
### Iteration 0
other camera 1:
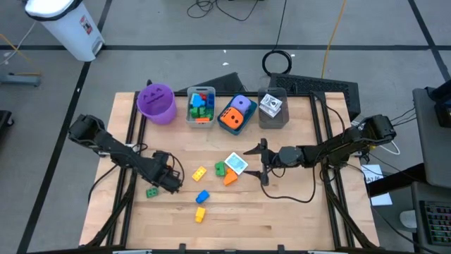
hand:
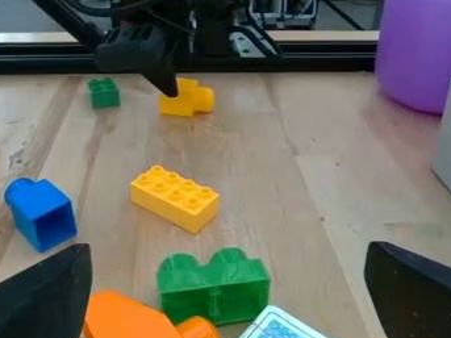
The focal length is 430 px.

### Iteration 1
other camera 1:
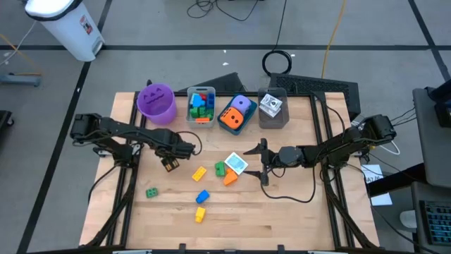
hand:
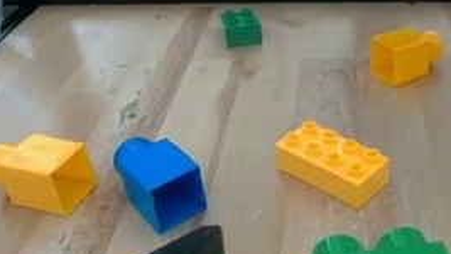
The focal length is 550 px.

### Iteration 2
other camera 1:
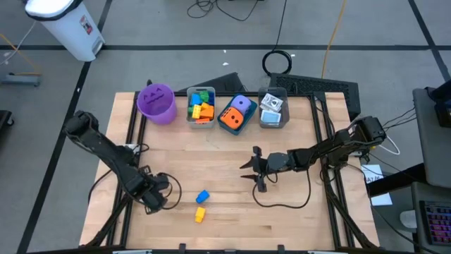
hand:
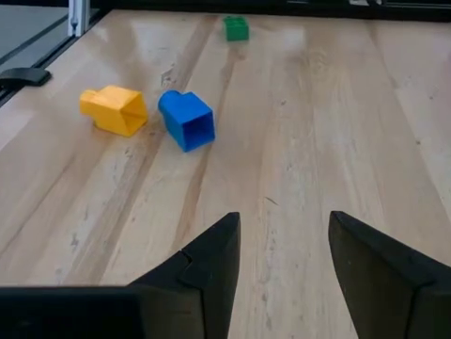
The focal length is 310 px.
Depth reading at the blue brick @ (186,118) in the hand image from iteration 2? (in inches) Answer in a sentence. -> The camera is separated from the blue brick @ (186,118) in the hand image from iteration 2 by 10.0 inches.
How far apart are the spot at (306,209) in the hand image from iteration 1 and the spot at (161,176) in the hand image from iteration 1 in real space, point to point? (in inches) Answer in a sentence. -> Between the spot at (306,209) in the hand image from iteration 1 and the spot at (161,176) in the hand image from iteration 1, the distance is 3.2 inches.
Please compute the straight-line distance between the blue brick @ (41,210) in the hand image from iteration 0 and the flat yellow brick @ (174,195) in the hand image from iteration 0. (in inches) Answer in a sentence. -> The distance separating the blue brick @ (41,210) in the hand image from iteration 0 and the flat yellow brick @ (174,195) in the hand image from iteration 0 is roughly 3.8 inches.
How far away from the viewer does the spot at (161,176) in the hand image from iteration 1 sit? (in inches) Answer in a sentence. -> Along the camera's viewing axis, the spot at (161,176) in the hand image from iteration 1 is 12.0 inches out.
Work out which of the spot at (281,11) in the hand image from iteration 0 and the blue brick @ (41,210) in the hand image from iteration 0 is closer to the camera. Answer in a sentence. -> Of the two, the spot at (281,11) in the hand image from iteration 0 and the blue brick @ (41,210) in the hand image from iteration 0, the one nearest the camera is the blue brick @ (41,210) in the hand image from iteration 0.
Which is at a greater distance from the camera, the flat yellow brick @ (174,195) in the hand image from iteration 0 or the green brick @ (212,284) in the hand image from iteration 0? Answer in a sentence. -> Depth comparison of the flat yellow brick @ (174,195) in the hand image from iteration 0 and the green brick @ (212,284) in the hand image from iteration 0: the farther is the flat yellow brick.
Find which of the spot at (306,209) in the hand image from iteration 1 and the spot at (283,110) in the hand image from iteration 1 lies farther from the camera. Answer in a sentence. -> Of the pair the spot at (306,209) in the hand image from iteration 1 and the spot at (283,110) in the hand image from iteration 1, the one farther out is the spot at (283,110) in the hand image from iteration 1.
